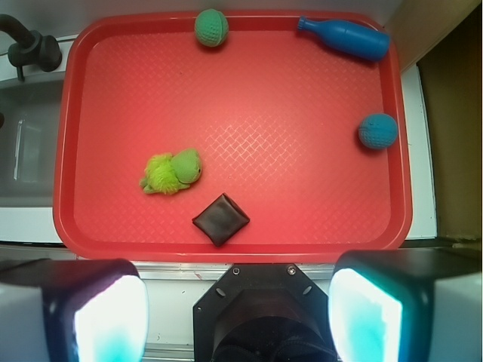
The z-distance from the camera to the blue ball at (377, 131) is 10 in.
